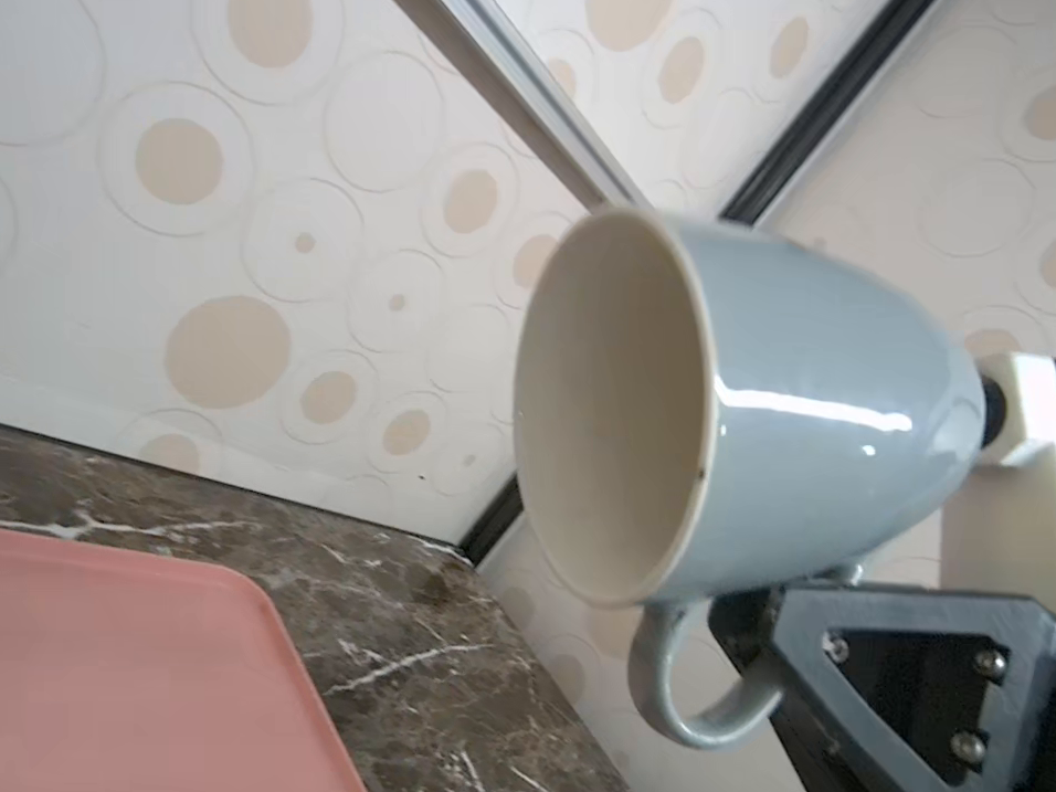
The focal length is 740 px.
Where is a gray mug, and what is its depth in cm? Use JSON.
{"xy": [746, 400], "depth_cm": 13.3}
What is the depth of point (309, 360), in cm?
69.1
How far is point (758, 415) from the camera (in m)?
0.14
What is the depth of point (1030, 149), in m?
0.76
